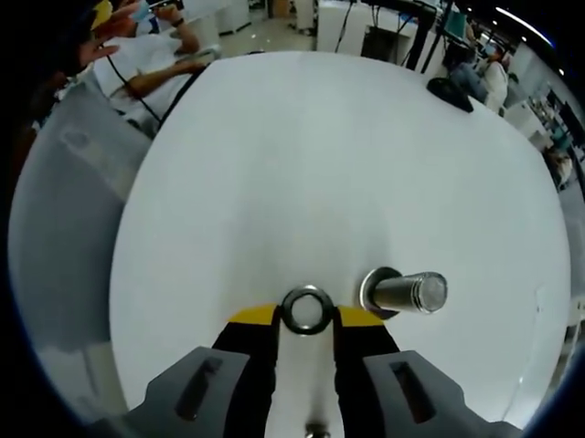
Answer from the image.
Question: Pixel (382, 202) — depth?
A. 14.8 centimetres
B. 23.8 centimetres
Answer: A

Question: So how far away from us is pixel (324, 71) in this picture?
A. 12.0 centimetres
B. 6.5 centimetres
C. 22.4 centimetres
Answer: C

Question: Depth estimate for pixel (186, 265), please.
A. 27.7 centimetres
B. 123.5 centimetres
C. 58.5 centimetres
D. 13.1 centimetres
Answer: D

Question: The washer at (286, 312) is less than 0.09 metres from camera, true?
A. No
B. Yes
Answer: A

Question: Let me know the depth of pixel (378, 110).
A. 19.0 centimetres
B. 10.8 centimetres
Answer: A

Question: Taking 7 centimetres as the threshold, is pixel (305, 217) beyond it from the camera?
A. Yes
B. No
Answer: A

